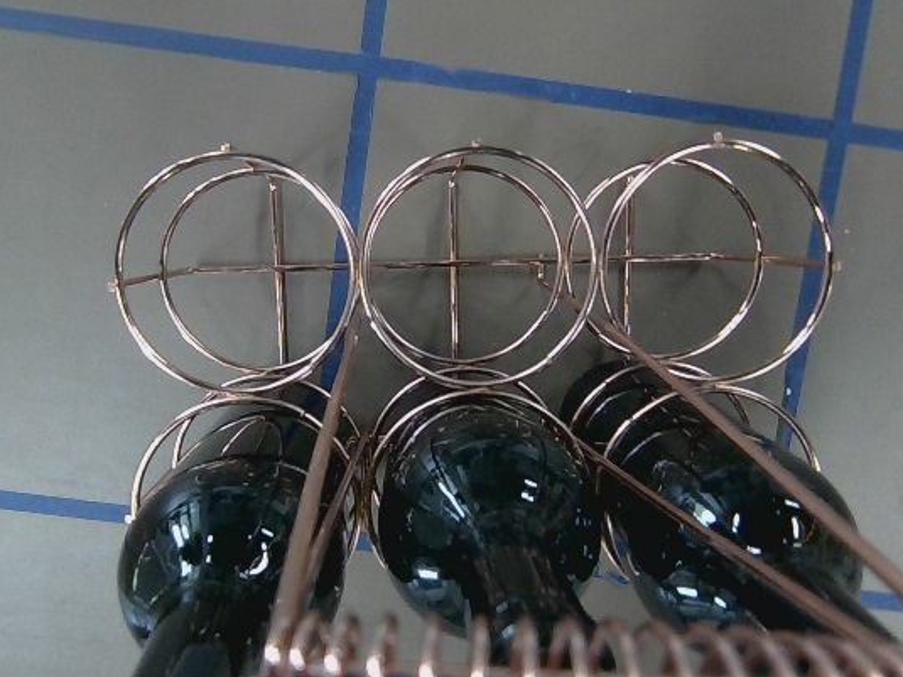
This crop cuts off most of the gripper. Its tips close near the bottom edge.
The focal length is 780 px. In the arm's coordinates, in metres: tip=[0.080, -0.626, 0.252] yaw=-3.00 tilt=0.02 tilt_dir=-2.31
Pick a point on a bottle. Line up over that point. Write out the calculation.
Bottle: at (669, 449)
Where the gripper would land: (444, 553)
Offset right in the picture ≈ 0.080 m
Offset up in the picture ≈ 0.021 m
Picture right, in the arm's axes = (cos(yaw), sin(yaw)) = (cos(-3.00), sin(-3.00)) = (-0.990, -0.141)
Picture up, in the arm's axes = (-sin(yaw), cos(yaw)) = (0.141, -0.990)
Move = offset right · picture right + offset up · picture up = 0.080 · (-0.990, -0.141) + 0.021 · (0.141, -0.990) = (-0.076, -0.032) m
Goal = tip + move = (0.080, -0.626) + (-0.076, -0.032) = (0.004, -0.658) m
Distance to move = √((-0.076)² + (-0.032)²) = 0.082 m
Lined up to begin with (within 0.02 m)? 0.082 ≥ 0.02, so no
